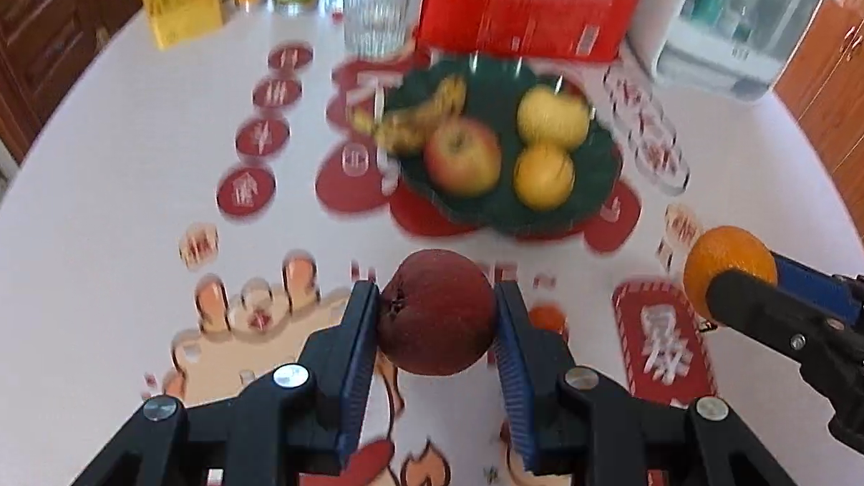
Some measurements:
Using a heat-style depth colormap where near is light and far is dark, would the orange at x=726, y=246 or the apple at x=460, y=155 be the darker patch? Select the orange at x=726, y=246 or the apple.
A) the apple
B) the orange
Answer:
A
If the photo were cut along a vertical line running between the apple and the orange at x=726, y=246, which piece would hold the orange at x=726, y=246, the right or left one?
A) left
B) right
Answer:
B
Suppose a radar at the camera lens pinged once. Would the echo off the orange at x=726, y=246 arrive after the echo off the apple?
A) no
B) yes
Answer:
A
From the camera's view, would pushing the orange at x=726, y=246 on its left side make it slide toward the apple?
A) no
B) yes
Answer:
A
